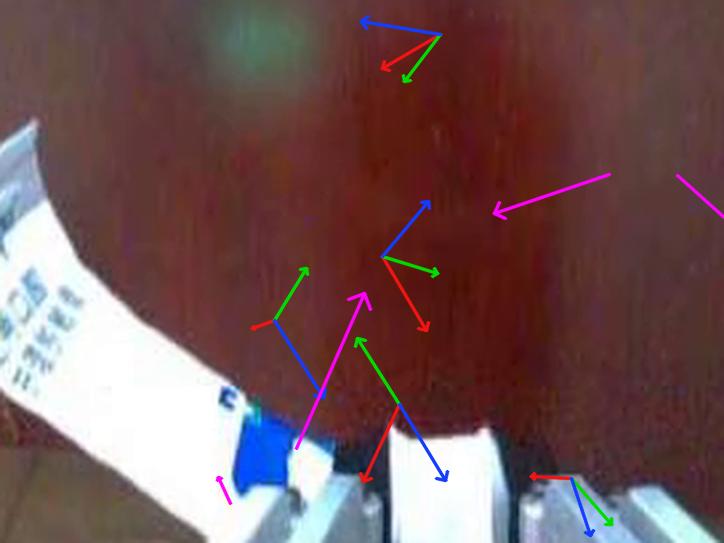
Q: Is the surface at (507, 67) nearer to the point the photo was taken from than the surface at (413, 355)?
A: yes
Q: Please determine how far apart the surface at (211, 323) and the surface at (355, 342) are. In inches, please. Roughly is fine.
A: Straight line: 4 inches.
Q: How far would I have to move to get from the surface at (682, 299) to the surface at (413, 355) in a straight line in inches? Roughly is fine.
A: Looks like 7 inches.
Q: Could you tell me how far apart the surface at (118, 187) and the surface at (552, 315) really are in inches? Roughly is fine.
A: The distance is about 11 inches.
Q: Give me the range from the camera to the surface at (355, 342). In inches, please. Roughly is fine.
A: It's about 23 inches away.
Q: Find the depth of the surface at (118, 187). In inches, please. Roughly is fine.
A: Around 21 inches.
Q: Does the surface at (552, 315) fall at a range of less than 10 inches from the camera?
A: no
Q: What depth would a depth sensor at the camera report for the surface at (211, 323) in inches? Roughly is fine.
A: Roughly 23 inches.
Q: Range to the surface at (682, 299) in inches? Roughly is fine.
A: Roughly 21 inches from the viewpoint.
